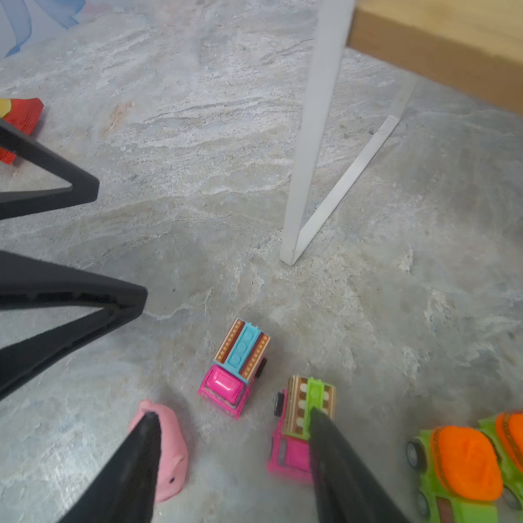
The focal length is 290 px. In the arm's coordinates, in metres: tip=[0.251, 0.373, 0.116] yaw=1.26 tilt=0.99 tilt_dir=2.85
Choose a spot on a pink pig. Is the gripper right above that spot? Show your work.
Pink pig: pixel (174, 447)
Going straight down, the gripper lands at: (236, 434)
Offset right in the image ≈ -0.035 m
Offset up in the image ≈ -0.006 m
Image right, in the arm's axes = (cos(yaw), sin(yaw)) = (cos(1.26), sin(1.26)) = (0.306, 0.952)
Image up, in the arm's axes = (-sin(yaw), cos(yaw)) = (-0.952, 0.306)
Move = offset right * image right + offset up * image up = -0.035 * (0.306, 0.952) + (-0.006) * (-0.952, 0.306) = (-0.005, -0.035) m
Goal = tip + move = (0.251, 0.373) + (-0.005, -0.035) = (0.246, 0.338) m
Length of the move = sqrt((-0.005)^2 + (-0.035)^2) = 0.035 m
Lined up (within 0.02 m)? 0.035 >= 0.02, so no
